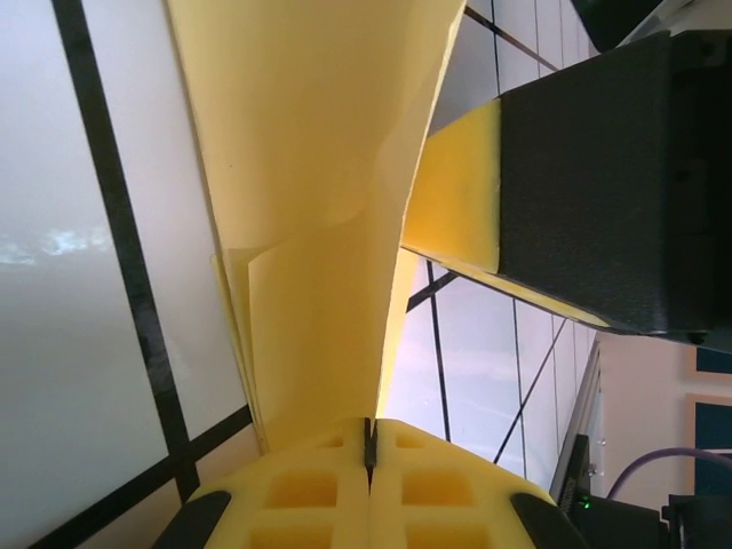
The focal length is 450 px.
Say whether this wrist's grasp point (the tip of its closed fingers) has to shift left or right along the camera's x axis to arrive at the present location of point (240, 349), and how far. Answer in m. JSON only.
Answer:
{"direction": "left", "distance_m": 0.024}

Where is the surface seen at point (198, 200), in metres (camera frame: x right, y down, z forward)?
(-0.028, -0.013, 0.076)

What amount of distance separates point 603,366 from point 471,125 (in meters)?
0.65

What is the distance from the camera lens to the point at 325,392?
0.10m

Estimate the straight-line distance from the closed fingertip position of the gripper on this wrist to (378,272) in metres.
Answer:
0.04

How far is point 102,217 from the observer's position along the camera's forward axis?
0.06m

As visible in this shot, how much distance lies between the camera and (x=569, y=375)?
403 millimetres

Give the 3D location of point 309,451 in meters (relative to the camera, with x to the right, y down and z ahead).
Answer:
(-0.009, 0.029, 0.076)

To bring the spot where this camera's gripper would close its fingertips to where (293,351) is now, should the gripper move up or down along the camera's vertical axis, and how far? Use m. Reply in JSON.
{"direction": "up", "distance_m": 0.019}

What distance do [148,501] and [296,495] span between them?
0.02 m

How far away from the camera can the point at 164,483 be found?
0.231 feet

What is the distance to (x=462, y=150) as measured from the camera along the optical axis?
9.5 centimetres

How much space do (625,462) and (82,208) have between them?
30.48 inches

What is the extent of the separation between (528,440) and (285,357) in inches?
9.23

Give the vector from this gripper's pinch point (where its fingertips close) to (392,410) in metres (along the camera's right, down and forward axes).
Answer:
(0.007, 0.004, 0.038)

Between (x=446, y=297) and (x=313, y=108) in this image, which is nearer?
(x=313, y=108)

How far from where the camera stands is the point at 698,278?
0.305 ft

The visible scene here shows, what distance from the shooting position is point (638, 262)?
3.52 inches

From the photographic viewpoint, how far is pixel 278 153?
0.09 m

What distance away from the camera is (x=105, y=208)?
63 mm

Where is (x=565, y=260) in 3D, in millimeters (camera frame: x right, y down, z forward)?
(41, -3, 91)

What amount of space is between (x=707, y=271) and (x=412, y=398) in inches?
3.32

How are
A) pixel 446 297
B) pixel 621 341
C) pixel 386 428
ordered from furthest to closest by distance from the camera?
pixel 621 341 > pixel 446 297 > pixel 386 428

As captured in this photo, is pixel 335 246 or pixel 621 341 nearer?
pixel 335 246

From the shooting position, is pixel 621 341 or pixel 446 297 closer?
pixel 446 297

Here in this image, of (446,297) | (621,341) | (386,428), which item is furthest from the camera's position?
(621,341)
